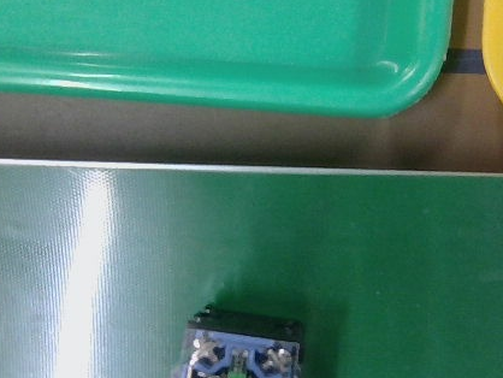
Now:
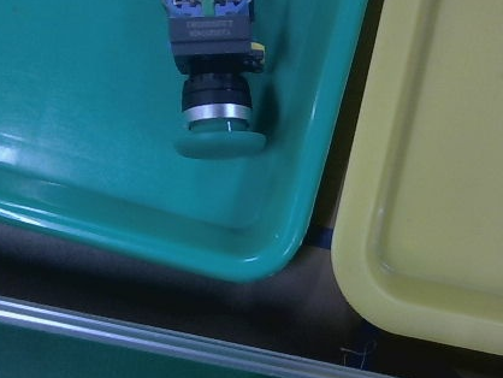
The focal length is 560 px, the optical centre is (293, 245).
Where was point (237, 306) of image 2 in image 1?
[377, 157]
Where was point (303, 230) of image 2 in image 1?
[446, 42]
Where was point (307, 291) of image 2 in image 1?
[452, 126]
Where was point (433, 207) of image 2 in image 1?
out of view
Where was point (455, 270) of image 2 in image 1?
out of view
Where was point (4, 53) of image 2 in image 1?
out of view
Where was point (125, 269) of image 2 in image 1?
[250, 139]
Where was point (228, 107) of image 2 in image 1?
out of view
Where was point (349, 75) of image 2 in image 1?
out of view
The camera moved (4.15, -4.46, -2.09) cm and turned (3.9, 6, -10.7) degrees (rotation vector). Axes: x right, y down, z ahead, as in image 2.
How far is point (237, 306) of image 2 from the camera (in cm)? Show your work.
In image 1: (377, 157)
Lens distortion: small
With the camera's turn undone = (377, 157) rotated by (-3.9, -6, 10.7) degrees = (329, 208)
Shift in y = 208 − 306 = -98 px
Pixels from centre = 208 − 245 = -37 px
Depth = (focal length × move down − pixels from centre × move ahead) ÷ shift = (560 × (-4.46) − (-37) × (-2.09)) ÷ (-98) = (-2497.6 − 77.33) ÷ (-98) = -2574.93 ÷ (-98) = 26.3 cm
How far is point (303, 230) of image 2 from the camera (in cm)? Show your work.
In image 1: (446, 42)
Lens distortion: small
With the camera's turn undone = (446, 42) rotated by (-3.9, -6, 10.7) degrees = (412, 113)
Shift in y = 113 − 230 = -117 px
Pixels from centre = 113 − 245 = -132 px
Depth = (focal length × move down − pixels from centre × move ahead) ÷ shift = (560 × (-4.46) − (-132) × (-2.09)) ÷ (-117) = (-2497.6 − 275.88) ÷ (-117) = -2773.48 ÷ (-117) = 23.7 cm
